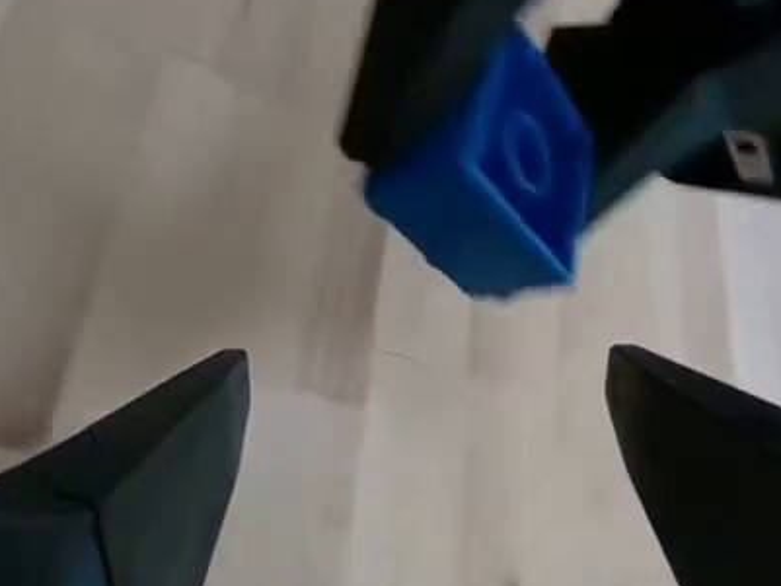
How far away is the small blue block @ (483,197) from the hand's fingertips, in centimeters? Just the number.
3.6
